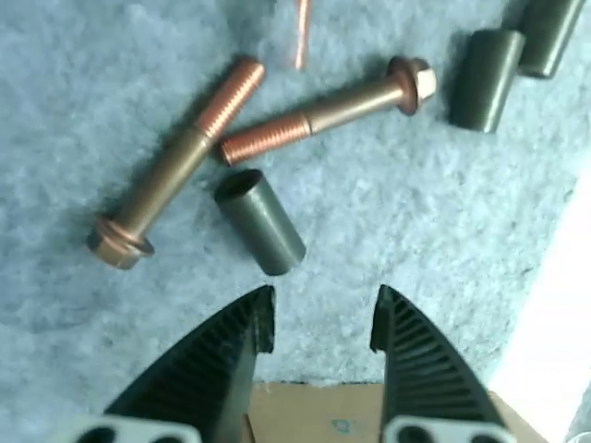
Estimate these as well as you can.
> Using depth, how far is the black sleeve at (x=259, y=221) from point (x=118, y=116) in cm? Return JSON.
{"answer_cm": 5.1}
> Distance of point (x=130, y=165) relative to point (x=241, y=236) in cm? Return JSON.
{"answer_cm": 4.0}
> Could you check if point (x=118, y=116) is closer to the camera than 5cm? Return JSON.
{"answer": false}
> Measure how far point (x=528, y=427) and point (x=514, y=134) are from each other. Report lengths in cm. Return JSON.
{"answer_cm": 14.5}
